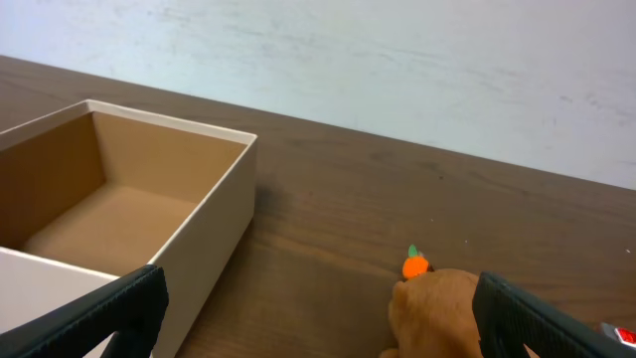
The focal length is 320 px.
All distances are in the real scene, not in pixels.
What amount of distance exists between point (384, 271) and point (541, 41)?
0.416m

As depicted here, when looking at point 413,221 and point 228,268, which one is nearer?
point 228,268

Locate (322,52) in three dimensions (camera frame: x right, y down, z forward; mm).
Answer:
(12, -208, 535)

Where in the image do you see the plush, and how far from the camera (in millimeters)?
(442,310), 205 millimeters

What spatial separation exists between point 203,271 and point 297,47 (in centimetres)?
42.4

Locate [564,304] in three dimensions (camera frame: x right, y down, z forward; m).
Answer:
(0.249, 0.127, 0.318)

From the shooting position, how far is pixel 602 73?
46.9cm

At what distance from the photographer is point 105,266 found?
27.9cm

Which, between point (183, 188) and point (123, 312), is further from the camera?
point (183, 188)

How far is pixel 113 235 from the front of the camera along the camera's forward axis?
0.309 m

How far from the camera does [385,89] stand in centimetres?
54.4

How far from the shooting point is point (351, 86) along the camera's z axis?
55.3 centimetres

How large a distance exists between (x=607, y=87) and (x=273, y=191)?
0.516m

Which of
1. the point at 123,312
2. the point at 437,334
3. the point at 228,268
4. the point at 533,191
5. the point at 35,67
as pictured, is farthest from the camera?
the point at 35,67

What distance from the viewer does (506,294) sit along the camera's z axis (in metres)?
0.078

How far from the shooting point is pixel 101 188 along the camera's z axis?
1.187 ft

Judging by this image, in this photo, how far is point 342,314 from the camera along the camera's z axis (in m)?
0.275

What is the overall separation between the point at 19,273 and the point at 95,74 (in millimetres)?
631
